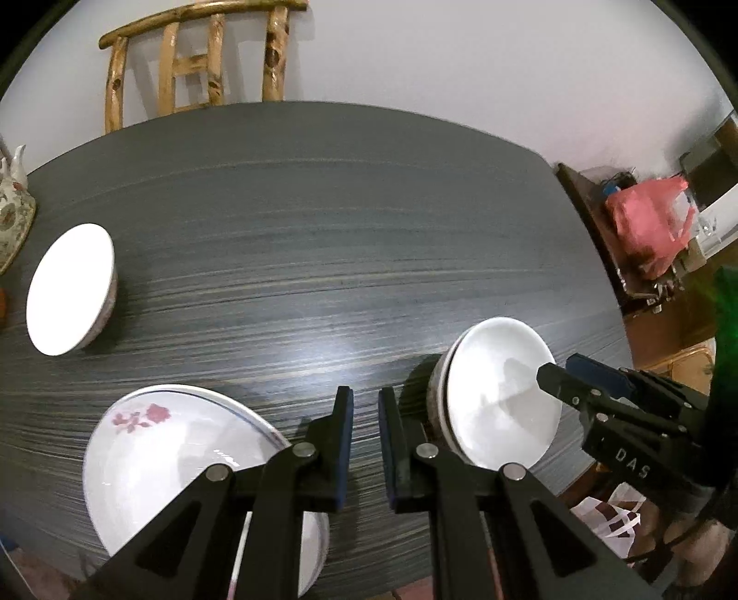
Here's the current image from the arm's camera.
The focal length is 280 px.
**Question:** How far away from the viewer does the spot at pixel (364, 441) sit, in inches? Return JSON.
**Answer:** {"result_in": 9.3}

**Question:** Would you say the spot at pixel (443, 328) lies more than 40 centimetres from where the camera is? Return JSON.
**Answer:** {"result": false}

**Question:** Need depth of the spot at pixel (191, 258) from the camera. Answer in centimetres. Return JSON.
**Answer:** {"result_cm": 23.7}

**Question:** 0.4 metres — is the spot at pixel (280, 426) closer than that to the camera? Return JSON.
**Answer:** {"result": true}

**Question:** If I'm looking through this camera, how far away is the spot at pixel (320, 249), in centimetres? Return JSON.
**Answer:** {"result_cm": 27.4}

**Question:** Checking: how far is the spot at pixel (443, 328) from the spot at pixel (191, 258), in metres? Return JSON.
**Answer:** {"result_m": 0.266}

